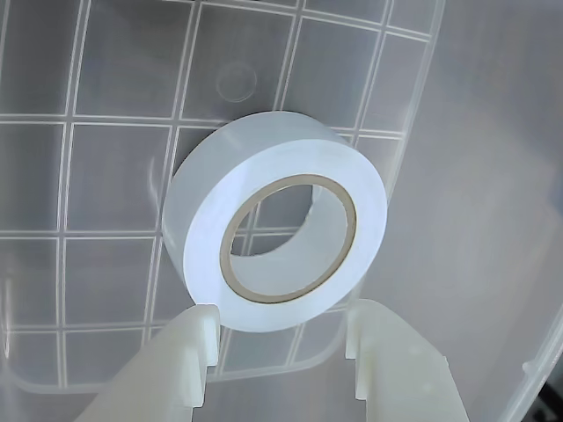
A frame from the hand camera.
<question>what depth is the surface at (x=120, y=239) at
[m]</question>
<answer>Somewhere near 0.242 metres.</answer>
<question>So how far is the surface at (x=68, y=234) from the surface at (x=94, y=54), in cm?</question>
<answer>Straight line: 18.0 centimetres.</answer>
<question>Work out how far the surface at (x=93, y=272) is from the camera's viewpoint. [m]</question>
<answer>Roughly 0.246 metres from the viewpoint.</answer>
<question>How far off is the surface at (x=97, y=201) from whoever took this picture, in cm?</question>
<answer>It's about 22.7 centimetres away.</answer>
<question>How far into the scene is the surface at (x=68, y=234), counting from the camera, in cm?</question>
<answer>Estimated at 22.9 centimetres.</answer>
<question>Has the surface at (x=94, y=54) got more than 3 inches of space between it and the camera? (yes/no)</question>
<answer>Yes</answer>
